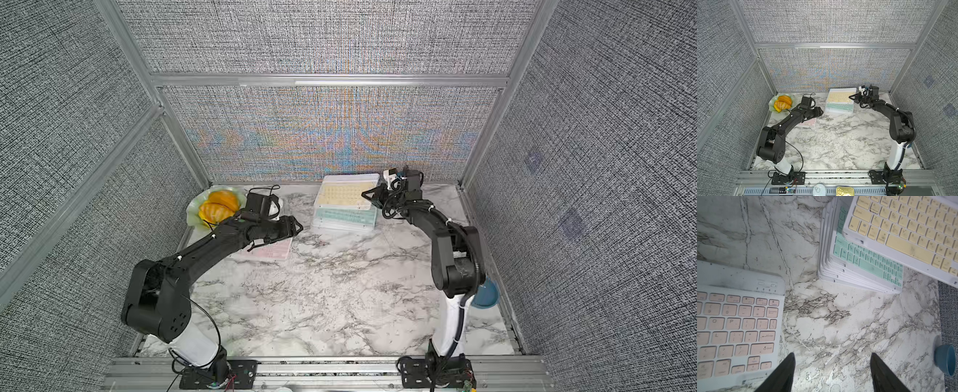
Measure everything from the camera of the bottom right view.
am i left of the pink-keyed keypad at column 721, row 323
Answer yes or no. no
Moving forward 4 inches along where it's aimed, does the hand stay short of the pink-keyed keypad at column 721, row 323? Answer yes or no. no
